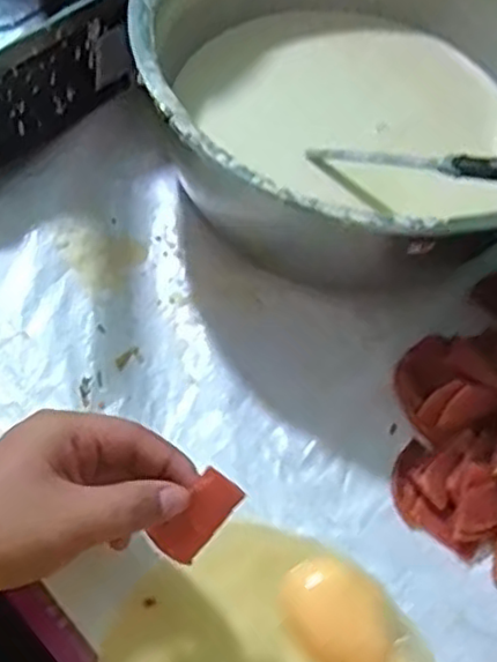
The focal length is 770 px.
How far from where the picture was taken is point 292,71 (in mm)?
590

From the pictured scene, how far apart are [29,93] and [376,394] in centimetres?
29.9

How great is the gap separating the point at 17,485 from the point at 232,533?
15.1 centimetres

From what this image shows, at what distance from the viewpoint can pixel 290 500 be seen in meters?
0.46

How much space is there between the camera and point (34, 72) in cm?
48.9

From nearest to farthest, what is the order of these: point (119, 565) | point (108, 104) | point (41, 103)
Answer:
point (119, 565)
point (41, 103)
point (108, 104)

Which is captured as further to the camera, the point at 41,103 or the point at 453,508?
the point at 41,103

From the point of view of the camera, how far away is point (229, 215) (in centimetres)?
53.4

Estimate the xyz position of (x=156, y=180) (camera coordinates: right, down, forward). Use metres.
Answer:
(-0.068, -0.109, 0.557)

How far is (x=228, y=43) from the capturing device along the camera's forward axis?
0.59m

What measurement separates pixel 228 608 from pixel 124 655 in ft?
0.20

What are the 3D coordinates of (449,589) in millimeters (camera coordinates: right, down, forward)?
(110, 146, 445)

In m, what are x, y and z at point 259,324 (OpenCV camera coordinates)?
(0.005, -0.004, 0.514)

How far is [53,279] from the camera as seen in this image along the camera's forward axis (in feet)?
1.63

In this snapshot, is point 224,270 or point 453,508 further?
point 224,270

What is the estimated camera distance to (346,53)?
0.60 m

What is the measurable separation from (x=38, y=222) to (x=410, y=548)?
1.031 ft

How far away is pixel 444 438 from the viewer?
1.563 feet

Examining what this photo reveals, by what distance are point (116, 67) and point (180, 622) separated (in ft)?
1.24

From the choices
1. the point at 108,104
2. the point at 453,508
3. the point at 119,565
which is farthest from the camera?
the point at 108,104

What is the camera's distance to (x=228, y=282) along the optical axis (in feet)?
1.74

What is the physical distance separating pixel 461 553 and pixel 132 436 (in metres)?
0.21
